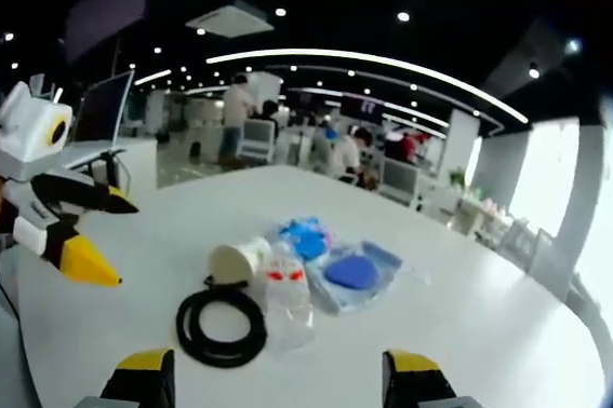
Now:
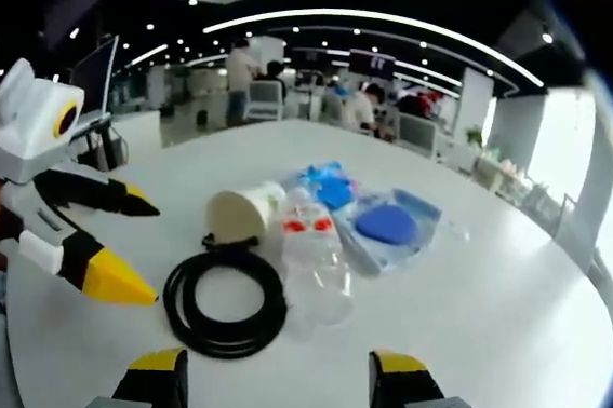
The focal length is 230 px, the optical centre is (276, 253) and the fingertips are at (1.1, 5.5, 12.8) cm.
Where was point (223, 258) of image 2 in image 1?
[220, 295]
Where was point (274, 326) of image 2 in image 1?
[256, 346]
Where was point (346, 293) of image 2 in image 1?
[310, 325]
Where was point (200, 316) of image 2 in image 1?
[202, 336]
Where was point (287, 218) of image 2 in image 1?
[270, 269]
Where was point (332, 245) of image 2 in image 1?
[302, 291]
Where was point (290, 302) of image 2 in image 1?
[268, 330]
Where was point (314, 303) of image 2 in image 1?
[286, 332]
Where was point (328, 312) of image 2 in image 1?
[295, 339]
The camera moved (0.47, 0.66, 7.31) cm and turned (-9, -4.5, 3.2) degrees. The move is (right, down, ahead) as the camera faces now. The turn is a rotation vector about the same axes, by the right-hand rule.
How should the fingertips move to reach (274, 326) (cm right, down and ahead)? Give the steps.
Same point in image 1: (256, 346)
Lens distortion: too large to triangulate
Depth by eye ~ 17.7 cm
Right of the camera ~ -0.1 cm
Down from the camera ~ 5.8 cm
Offset = (right, down, depth) - fingertips = (-0.1, 5.8, 17.7) - (1.1, 5.5, 12.8) = (-1.2, 0.3, 4.9) cm
Between the fingers? no
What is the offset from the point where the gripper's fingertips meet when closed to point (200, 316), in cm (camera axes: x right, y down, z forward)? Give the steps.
Same point in image 1: (202, 336)
Lens distortion: too large to triangulate
Depth by eye ~ 17.4 cm
Right of the camera ~ -6.1 cm
Down from the camera ~ 5.2 cm
Offset = (right, down, depth) - fingertips = (-6.1, 5.2, 17.4) - (1.1, 5.5, 12.8) = (-7.2, -0.3, 4.6) cm
Between the fingers? no
